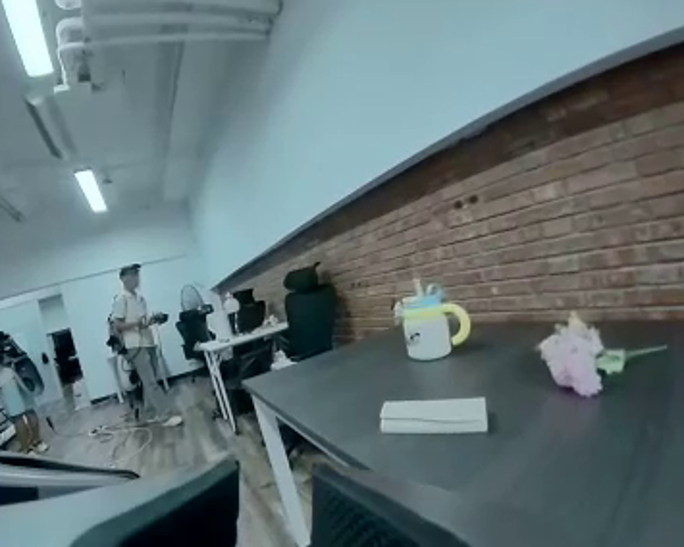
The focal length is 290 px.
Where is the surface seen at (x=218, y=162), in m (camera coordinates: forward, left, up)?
(2.945, 1.276, 1.248)

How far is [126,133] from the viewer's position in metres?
2.08

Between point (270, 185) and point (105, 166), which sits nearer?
point (270, 185)

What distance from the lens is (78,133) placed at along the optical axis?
1.74 m

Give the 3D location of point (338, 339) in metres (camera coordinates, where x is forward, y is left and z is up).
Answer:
(2.043, 0.019, -0.467)

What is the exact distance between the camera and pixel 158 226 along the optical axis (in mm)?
4286

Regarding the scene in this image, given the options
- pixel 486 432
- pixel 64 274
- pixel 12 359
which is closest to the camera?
pixel 486 432

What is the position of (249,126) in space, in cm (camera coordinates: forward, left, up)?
(221.2, 69.0, 121.5)

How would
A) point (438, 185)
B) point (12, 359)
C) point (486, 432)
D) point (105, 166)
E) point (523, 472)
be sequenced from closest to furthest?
point (523, 472) < point (486, 432) < point (438, 185) < point (12, 359) < point (105, 166)

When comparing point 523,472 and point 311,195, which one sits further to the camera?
point 311,195

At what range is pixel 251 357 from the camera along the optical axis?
1.99 m

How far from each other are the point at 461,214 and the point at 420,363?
70.6 cm

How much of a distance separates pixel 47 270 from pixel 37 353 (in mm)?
1584

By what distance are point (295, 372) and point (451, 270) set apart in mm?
802

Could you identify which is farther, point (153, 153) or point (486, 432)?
point (153, 153)

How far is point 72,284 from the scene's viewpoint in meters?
3.38

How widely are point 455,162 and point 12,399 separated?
4229 mm

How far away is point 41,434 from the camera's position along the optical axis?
6.839 ft

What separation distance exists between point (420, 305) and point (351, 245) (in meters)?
1.04

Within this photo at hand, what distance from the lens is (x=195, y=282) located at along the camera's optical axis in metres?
4.46

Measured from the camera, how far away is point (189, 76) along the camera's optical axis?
2181mm

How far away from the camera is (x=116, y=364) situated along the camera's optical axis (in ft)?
11.22

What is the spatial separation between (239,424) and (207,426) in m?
0.35
